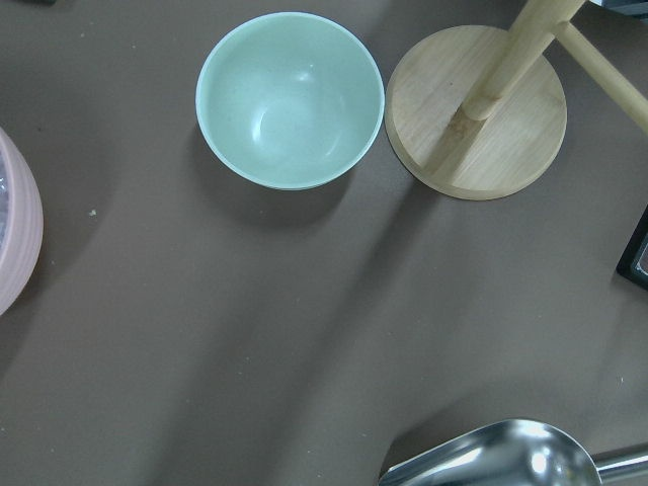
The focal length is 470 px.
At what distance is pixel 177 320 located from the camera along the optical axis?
363 mm

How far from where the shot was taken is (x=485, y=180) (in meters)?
0.375

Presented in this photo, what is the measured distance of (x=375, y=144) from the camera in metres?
0.389

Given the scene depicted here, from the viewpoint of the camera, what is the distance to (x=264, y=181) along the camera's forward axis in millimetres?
324

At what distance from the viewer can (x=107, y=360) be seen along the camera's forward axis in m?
0.358

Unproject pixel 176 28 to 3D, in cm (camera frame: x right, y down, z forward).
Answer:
(-12.8, -18.3, 40.3)

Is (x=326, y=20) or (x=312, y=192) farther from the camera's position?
(x=312, y=192)

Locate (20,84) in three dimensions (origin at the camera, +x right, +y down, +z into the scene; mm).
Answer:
(-256, -132, 392)

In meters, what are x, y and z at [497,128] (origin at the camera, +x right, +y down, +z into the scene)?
(0.140, -0.092, 0.381)

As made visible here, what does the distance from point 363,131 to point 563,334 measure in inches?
8.74

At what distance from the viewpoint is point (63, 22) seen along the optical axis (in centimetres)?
40.2

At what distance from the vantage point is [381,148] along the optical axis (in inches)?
15.30

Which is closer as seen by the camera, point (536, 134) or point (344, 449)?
point (344, 449)

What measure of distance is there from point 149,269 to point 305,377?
0.487ft

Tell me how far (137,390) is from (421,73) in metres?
0.338

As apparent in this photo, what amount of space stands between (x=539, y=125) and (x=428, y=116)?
90mm

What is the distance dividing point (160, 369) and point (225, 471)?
0.295 feet

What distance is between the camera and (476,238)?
0.378 meters

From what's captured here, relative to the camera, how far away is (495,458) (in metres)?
0.334

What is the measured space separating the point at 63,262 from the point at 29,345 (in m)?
0.067

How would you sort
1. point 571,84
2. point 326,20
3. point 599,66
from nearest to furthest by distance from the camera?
point 599,66, point 326,20, point 571,84

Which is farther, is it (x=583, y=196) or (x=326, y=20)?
(x=583, y=196)

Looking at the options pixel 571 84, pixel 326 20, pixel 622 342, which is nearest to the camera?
pixel 326 20
